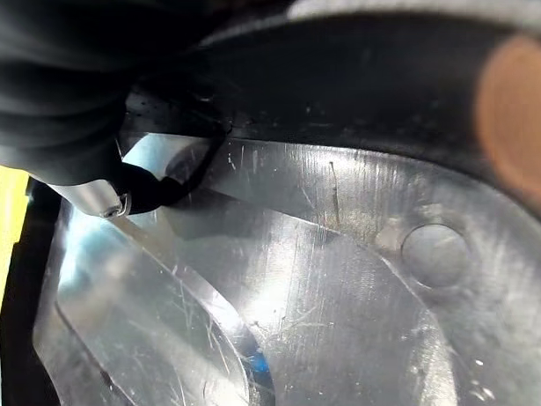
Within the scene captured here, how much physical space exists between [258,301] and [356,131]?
0.06 meters

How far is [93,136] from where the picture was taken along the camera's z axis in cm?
6.9

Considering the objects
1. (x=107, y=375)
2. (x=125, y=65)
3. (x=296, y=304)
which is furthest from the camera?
(x=107, y=375)

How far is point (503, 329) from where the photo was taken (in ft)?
0.21

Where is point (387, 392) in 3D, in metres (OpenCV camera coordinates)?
(0.033, 0.053, 0.078)

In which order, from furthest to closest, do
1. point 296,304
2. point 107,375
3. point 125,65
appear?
point 107,375 > point 296,304 > point 125,65

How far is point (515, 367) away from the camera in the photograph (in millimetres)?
63

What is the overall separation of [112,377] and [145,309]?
48 millimetres

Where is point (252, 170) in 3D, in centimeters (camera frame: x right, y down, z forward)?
(-0.6, -1.1, 9.3)

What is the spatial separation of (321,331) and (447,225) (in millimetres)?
48

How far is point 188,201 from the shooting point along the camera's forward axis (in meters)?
0.11

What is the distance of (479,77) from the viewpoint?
5.3 cm

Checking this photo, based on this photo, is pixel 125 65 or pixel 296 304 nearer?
pixel 125 65

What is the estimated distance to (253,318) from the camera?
9.3 centimetres

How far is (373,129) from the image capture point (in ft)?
0.22

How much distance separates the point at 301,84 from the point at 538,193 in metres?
0.05

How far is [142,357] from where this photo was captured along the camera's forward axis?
123 mm

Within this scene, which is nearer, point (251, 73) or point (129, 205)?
point (251, 73)

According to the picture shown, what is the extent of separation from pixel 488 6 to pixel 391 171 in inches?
1.38

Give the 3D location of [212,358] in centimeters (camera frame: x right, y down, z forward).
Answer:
(-2.3, 6.1, 10.5)

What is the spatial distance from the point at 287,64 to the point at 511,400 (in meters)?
0.09

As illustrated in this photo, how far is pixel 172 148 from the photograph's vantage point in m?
0.12
